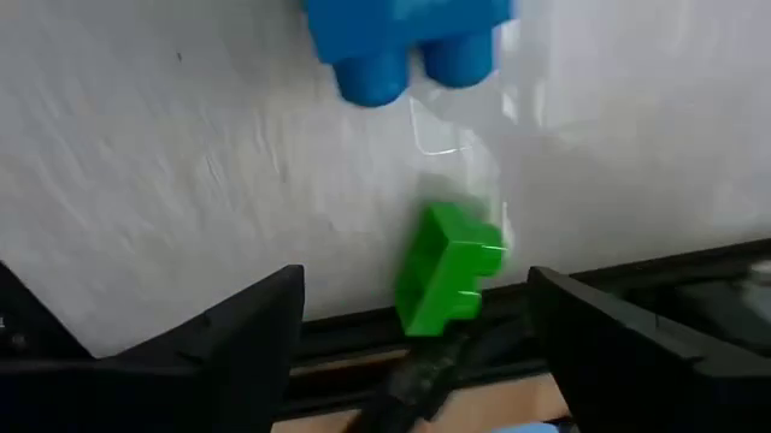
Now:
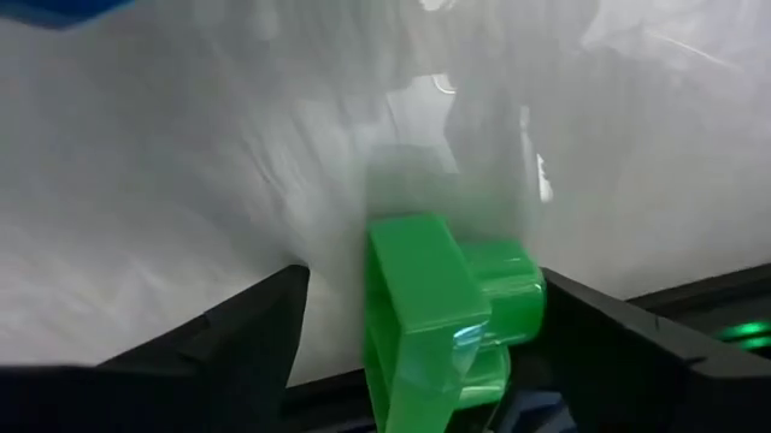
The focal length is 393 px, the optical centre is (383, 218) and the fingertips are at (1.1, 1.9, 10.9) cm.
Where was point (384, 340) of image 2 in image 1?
[427, 260]
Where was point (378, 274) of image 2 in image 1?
[433, 224]
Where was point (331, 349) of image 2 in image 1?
[376, 287]
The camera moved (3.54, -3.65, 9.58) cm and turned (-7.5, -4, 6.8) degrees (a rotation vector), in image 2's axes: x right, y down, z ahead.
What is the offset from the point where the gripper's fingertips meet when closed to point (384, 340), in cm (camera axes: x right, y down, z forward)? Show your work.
In image 1: (427, 260)
Lens distortion: small
Without the rotation = (427, 260) rotated by (7.5, 4, -6.8) degrees = (456, 201)
Parallax in y = 201 - 340 = -139 px
Pixels from centre = 201 - 218 = -17 px
Depth = (focal length × move down - pixels from centre × move ahead) / parallax = (393 × (-3.65) - (-17) × 9.58) / (-139) = (-1434.45 - (-162.86)) / (-139) = -1271.59 / (-139) = 9.1 cm
Right of the camera = (x - centre x) × depth / focal length = (384 - 383) × 9.1 / 393 = 0.0 cm
Down from the camera = (y - centre y) × depth / focal length = (340 - 218) × 9.1 / 393 = 2.8 cm
Offset = (right, down, depth) - fingertips = (0.0, 2.8, 9.1) - (1.1, 1.9, 10.9) = (-1.1, 0.9, -1.8) cm
Would the fingertips close on that exact spot? yes
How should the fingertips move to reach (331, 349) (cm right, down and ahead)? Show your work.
In image 1: (376, 287)
Lens distortion: small
Without the rotation = (376, 287) rotated by (7.5, 4, -6.8) degrees = (408, 234)
Parallax in y = 234 - 349 = -115 px
Pixels from centre = 234 - 218 = 16 px
Depth = (focal length × move down - pixels from centre × move ahead) / parallax = (393 × (-3.65) - 16 × 9.58) / (-115) = (-1434.45 - 153.28) / (-115) = -1587.73 / (-115) = 13.8 cm
Right of the camera = (x - centre x) × depth / focal length = (331 - 383) × 13.8 / 393 = -1.8 cm
Down from the camera = (y - centre y) × depth / focal length = (349 - 218) × 13.8 / 393 = 4.6 cm
Offset = (right, down, depth) - fingertips = (-1.8, 4.6, 13.8) - (1.1, 1.9, 10.9) = (-2.9, 2.7, 2.9) cm
Would the fingertips close on that exact spot? no
